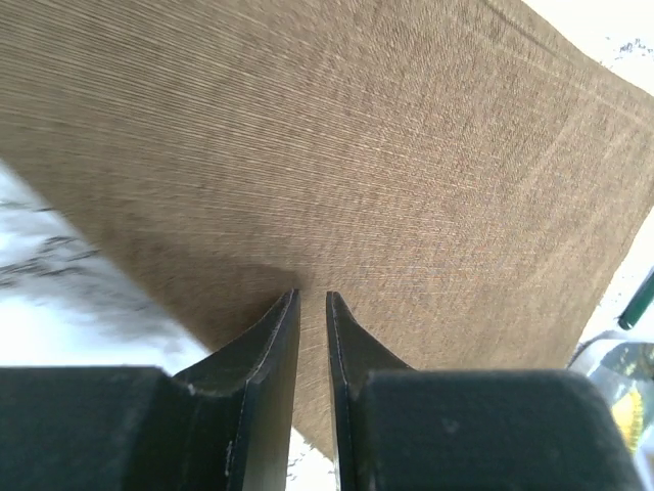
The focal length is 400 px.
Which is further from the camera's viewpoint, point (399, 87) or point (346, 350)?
point (399, 87)

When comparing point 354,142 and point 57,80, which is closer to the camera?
point 57,80

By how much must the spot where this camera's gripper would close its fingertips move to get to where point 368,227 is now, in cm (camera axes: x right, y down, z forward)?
(2.2, -2.8, 1.4)

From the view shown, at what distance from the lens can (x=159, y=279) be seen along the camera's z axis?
0.418 ft

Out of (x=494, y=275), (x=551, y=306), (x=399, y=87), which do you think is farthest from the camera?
(x=551, y=306)

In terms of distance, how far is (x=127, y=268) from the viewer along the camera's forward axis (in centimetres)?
12.1

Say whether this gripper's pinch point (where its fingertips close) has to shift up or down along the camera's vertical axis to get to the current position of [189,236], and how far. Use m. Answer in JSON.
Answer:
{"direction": "up", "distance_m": 0.023}

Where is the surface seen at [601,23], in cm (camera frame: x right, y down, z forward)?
(12.9, -10.8, 18.8)

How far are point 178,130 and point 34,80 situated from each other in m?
0.033

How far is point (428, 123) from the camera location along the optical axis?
156mm

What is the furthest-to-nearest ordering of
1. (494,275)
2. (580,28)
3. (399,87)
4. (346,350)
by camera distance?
(494,275)
(580,28)
(399,87)
(346,350)

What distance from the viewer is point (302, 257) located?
152mm

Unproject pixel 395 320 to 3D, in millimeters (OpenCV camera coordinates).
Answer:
(33, 35, 198)

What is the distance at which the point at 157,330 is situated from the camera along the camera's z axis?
13.5cm

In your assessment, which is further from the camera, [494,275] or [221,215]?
[494,275]

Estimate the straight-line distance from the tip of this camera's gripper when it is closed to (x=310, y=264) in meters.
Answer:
0.015

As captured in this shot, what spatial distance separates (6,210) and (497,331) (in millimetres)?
258

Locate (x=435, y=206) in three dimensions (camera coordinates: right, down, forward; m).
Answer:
(0.047, -0.020, 0.178)

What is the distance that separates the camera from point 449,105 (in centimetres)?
15.7

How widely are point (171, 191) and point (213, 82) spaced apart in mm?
34

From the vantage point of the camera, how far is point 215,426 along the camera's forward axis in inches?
1.92

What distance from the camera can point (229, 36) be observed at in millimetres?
107

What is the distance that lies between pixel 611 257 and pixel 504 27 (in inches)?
9.39

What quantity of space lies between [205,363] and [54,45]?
80 mm

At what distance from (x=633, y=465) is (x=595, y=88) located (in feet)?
0.754

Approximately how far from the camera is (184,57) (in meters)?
0.104

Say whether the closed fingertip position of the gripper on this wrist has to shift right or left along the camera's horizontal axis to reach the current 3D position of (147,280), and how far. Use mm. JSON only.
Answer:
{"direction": "left", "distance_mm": 51}
